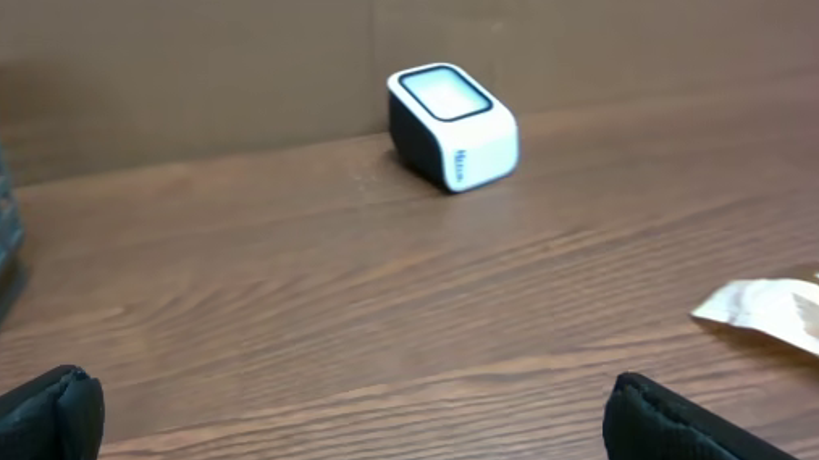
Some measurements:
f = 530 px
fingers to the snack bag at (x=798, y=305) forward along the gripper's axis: 16.6 centimeters
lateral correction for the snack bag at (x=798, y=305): right
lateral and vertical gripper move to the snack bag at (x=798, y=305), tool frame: 25.2 centimeters to the right, 10.2 centimeters down
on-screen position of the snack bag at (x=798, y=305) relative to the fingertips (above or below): above
